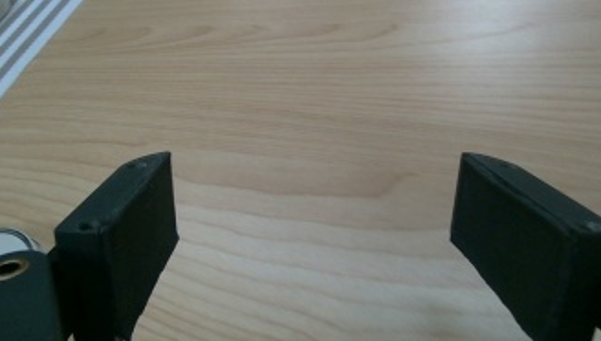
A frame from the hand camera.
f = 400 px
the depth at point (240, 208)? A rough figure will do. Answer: 18 cm
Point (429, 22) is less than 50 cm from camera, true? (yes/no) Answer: yes
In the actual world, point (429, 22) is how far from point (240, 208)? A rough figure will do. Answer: 14 cm
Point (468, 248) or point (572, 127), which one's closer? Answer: point (468, 248)
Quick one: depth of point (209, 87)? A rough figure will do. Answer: 22 cm
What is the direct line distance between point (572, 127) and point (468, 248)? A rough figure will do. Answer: 11 cm
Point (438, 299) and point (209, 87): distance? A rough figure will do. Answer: 16 cm
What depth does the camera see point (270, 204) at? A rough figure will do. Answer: 17 cm
